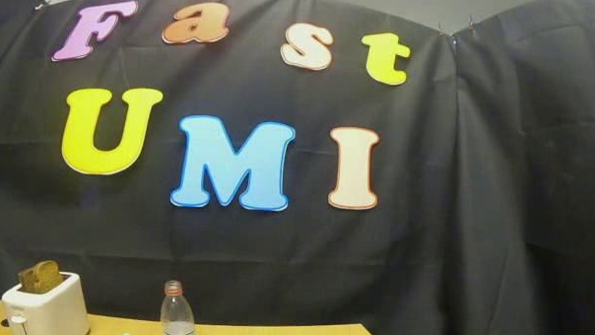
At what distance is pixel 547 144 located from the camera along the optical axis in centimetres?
68.3

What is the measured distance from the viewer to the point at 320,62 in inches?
40.27

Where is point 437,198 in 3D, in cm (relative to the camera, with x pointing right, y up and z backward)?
(45.5, -10.0, -95.6)

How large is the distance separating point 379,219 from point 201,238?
0.55 meters

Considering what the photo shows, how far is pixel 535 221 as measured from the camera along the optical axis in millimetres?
679

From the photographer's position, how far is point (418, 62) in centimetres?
108.6

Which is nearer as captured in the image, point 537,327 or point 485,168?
point 537,327

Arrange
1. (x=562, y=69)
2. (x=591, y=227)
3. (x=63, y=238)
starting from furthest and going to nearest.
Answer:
(x=63, y=238)
(x=562, y=69)
(x=591, y=227)

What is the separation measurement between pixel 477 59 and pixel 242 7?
871 mm

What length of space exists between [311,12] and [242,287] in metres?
1.11

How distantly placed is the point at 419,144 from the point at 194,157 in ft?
2.37

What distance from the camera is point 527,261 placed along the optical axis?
2.215ft

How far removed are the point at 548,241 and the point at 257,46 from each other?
1.10 m

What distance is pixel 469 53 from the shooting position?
1.04 metres

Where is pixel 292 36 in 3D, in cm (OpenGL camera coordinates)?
(-3.0, 52.5, -102.3)

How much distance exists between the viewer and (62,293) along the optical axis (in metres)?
0.48

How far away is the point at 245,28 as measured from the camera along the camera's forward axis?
39.53 inches

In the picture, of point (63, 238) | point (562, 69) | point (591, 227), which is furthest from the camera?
point (63, 238)

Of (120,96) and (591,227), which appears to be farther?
(120,96)

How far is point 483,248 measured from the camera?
2.545 feet

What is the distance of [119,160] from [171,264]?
39.4 centimetres

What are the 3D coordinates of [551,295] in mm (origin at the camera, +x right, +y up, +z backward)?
(669, -337, -567)

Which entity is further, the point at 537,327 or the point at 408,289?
the point at 408,289
